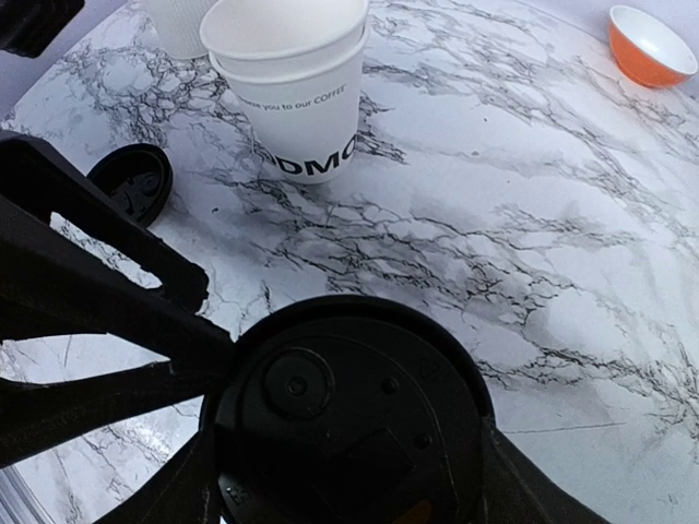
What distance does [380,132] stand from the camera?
0.28 m

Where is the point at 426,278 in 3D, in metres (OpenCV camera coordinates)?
(0.054, 0.013, 0.233)

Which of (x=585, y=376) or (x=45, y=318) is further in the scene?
(x=585, y=376)

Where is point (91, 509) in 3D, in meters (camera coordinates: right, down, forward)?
(-0.175, 0.176, 0.183)

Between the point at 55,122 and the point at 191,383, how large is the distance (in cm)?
44.4

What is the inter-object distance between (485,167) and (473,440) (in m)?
0.22

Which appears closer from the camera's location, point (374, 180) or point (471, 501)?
point (471, 501)

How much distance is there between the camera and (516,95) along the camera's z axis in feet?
0.96

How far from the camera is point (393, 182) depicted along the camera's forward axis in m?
0.26

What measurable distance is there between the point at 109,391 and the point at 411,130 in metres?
0.27

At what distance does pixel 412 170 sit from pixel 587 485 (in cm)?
24.8

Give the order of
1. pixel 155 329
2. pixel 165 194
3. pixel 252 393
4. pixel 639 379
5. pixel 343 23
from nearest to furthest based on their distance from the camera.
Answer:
pixel 155 329 < pixel 252 393 < pixel 343 23 < pixel 639 379 < pixel 165 194

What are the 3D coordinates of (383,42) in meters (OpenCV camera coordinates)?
(0.043, -0.215, 0.330)

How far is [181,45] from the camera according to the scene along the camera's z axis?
0.33m

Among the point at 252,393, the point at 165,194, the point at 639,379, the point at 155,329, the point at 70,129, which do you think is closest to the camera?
the point at 155,329

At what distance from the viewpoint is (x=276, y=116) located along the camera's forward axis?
19.1cm

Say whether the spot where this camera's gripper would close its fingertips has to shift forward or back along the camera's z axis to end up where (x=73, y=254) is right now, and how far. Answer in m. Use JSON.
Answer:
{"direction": "back", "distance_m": 0.034}

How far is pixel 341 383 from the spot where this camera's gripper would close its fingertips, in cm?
1.9

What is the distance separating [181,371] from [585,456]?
0.23 meters

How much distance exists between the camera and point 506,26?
0.34 meters

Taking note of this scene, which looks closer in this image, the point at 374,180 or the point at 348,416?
the point at 348,416

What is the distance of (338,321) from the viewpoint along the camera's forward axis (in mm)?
105

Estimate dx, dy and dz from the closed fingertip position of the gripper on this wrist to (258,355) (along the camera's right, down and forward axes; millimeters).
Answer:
(-24, -25, 7)

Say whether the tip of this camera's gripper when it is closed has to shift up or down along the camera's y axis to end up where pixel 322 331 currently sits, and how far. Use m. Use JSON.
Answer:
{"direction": "up", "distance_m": 0.032}

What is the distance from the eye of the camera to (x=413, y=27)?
339 millimetres

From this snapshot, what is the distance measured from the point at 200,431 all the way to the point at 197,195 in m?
0.22

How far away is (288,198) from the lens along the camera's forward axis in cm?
26.5
